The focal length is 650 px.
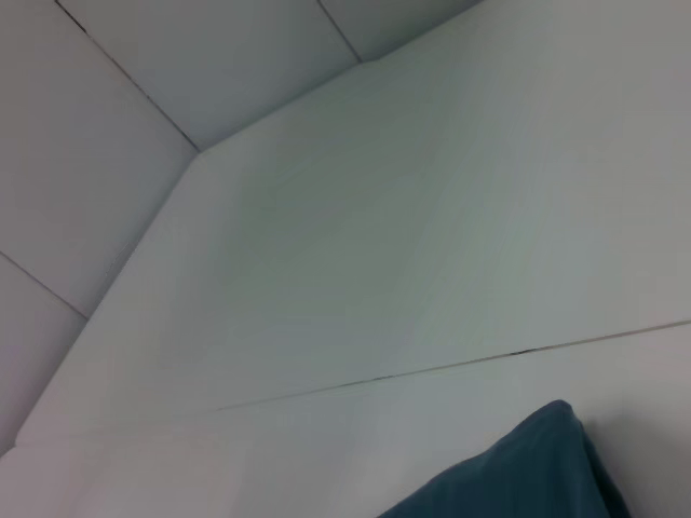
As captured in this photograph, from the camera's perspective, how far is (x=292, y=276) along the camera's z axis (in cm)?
67.6

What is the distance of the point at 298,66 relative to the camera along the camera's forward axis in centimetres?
102.6

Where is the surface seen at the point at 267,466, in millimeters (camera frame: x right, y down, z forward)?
(-64, 154, 497)

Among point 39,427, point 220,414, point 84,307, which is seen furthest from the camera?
point 84,307

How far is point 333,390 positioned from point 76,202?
68.7cm

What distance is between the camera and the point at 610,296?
0.40m

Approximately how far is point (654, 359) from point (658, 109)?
227 millimetres

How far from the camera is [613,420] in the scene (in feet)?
1.13

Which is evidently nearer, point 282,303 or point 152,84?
point 282,303

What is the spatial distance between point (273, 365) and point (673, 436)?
34.8 cm

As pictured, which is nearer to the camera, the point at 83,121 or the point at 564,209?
the point at 564,209

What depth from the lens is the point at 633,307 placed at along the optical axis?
38.6 centimetres

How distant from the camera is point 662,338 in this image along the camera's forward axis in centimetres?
36.0

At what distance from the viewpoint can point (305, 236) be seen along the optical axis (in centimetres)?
72.0

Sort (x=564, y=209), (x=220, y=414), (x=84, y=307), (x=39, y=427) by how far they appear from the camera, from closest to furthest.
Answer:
(x=564, y=209) < (x=220, y=414) < (x=39, y=427) < (x=84, y=307)

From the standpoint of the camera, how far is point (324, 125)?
36.26 inches

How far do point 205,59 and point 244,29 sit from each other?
9.9 cm

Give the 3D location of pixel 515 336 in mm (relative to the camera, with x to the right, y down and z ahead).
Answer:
(107, 48, 427)

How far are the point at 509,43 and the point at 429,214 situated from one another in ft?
0.86

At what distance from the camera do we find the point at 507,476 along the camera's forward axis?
348 mm

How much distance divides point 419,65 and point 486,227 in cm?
39.5

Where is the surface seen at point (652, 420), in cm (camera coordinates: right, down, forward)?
(15.1, 7.9, 33.2)

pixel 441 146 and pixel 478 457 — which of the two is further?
pixel 441 146
